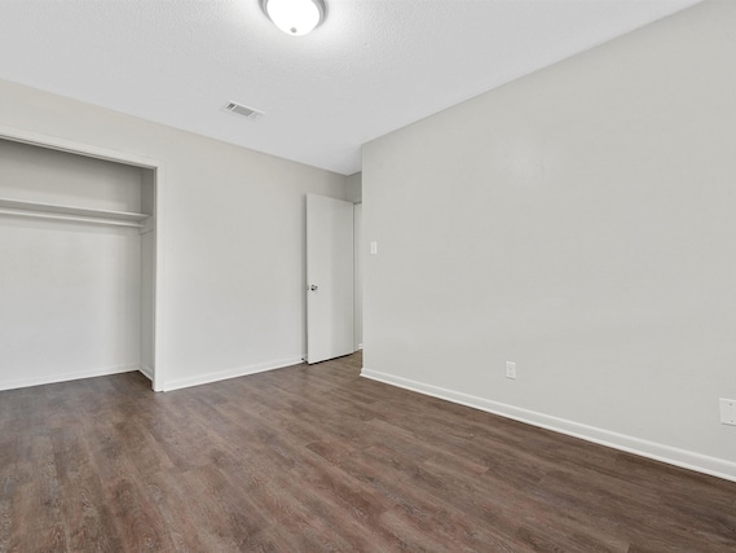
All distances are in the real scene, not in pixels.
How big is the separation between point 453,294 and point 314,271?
2.04m

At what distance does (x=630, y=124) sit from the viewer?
2.04 meters

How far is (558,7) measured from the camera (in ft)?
6.22

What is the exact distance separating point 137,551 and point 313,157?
389 centimetres

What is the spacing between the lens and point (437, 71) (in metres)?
2.51

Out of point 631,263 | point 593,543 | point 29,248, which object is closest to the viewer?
point 593,543

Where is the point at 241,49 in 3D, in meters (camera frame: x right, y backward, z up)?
(-0.84, -2.32, 1.51)

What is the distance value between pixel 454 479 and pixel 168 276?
315 centimetres

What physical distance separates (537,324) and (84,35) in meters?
3.54

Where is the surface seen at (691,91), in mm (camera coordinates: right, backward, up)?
(1805, -1830, 1031)

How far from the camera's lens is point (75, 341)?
3752 millimetres

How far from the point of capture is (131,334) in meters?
4.08

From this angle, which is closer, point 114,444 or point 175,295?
point 114,444

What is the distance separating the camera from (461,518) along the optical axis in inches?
59.0

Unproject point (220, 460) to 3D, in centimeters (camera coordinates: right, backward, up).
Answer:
(-87, -208, -109)

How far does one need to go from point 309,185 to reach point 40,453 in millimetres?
3554

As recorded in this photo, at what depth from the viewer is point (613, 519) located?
1.45 metres

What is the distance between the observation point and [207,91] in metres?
2.84

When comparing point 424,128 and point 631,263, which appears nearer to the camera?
point 631,263

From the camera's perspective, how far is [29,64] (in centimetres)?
253

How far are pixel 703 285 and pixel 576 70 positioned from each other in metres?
1.59

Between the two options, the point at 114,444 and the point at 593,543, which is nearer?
the point at 593,543

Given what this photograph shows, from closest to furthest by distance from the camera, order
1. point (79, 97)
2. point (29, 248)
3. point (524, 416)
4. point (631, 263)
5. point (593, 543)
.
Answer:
point (593, 543) < point (631, 263) < point (524, 416) < point (79, 97) < point (29, 248)
